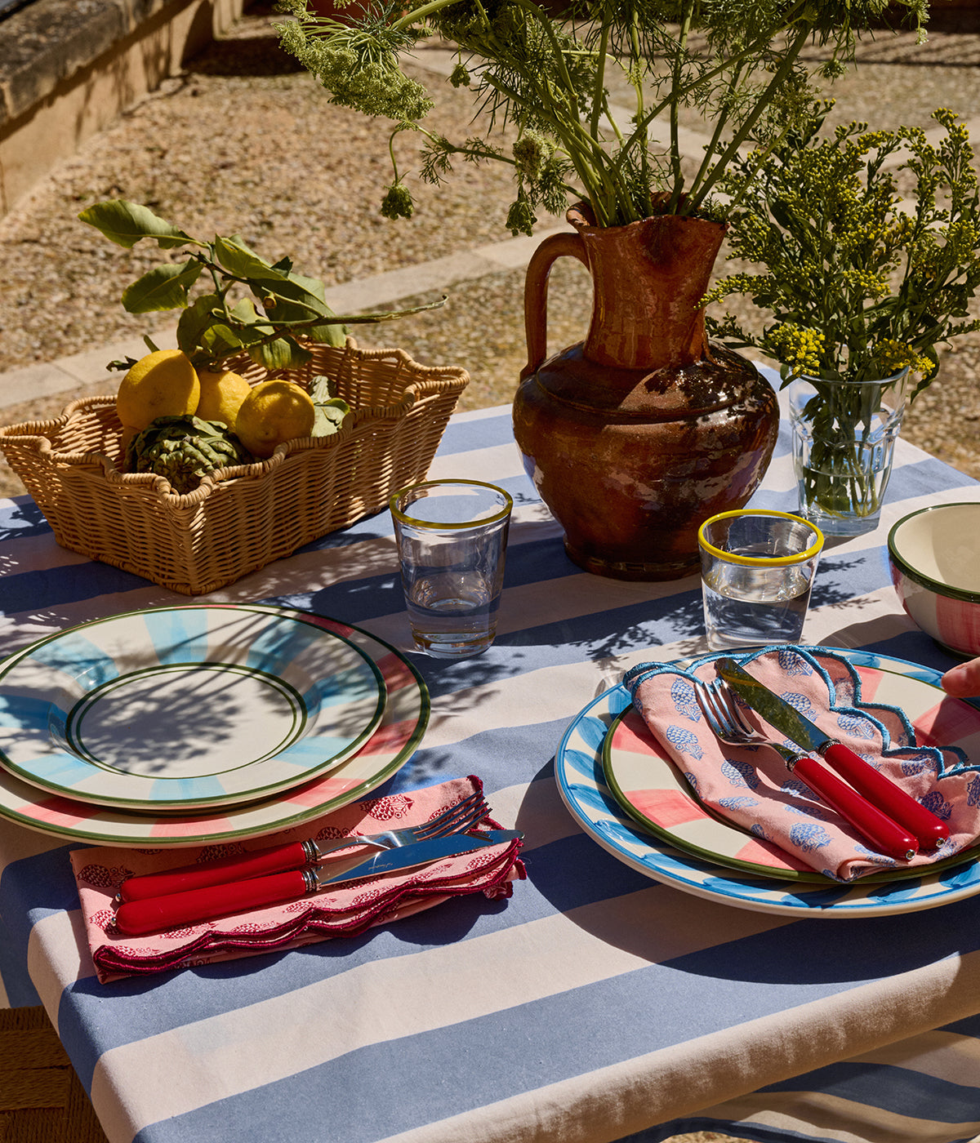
need width of the clear glass vase @ [845, 448]
Round it. Say it as you would aloud.
Eight centimetres.
Please work out how wide the glazed brown jug @ [640, 399] is. Round it. Say it as you would aloud.
Nineteen centimetres.
how big is the clear glass vase @ [845, 448] lengthwise
Round it. Say it as you would aloud.
Twelve centimetres.
In terms of depth, which comes first from the camera: the red-handled fork @ [297, 855] or the clear glass vase @ [845, 448]?
The red-handled fork.
Identify whichever of the glazed brown jug @ [640, 399] and the red scalloped napkin @ [303, 910] lies farther from the camera.
The glazed brown jug.
